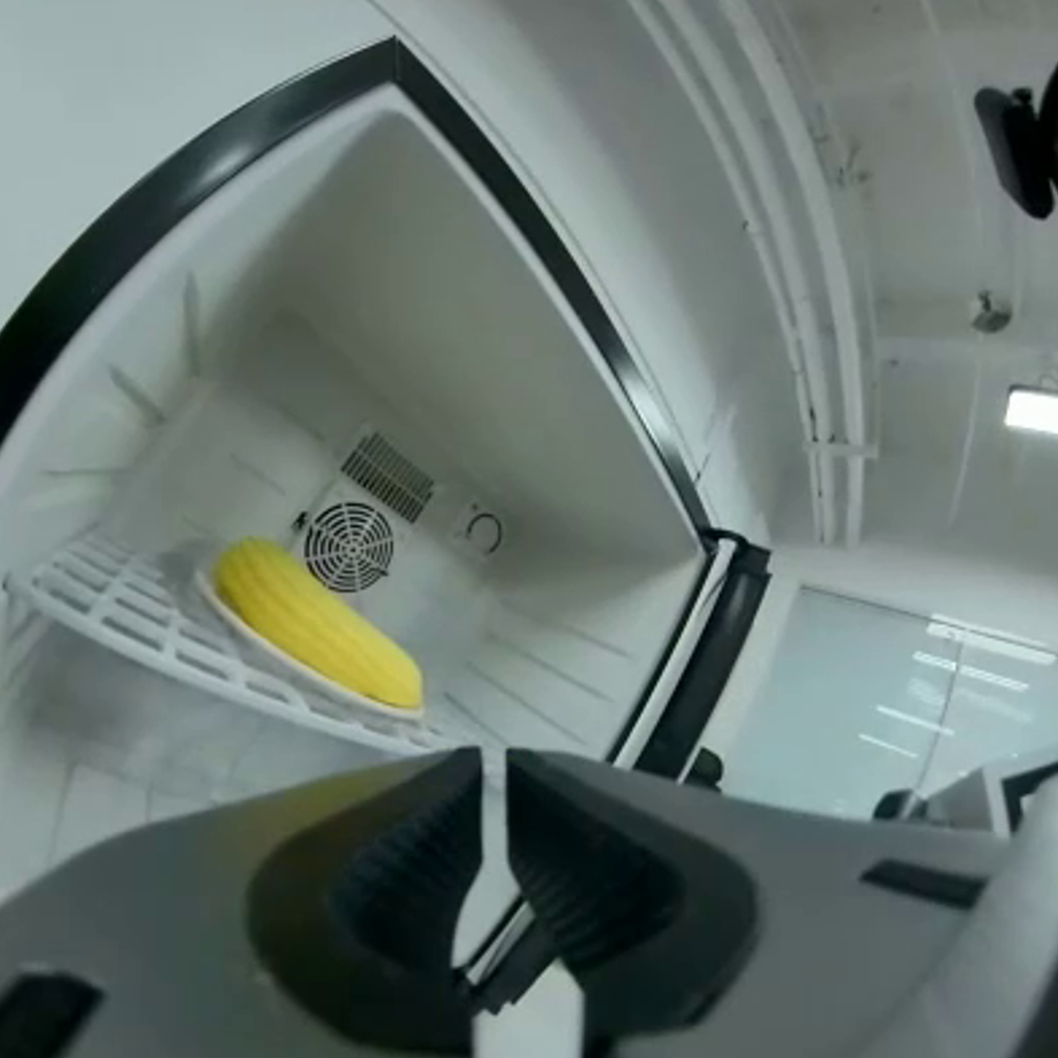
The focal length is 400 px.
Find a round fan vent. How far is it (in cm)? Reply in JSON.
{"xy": [348, 545], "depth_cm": 34.4}
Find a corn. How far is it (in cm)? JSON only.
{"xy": [265, 582], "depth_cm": 22.6}
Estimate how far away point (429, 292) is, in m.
0.206
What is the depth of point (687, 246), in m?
1.336
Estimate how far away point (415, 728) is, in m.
0.261
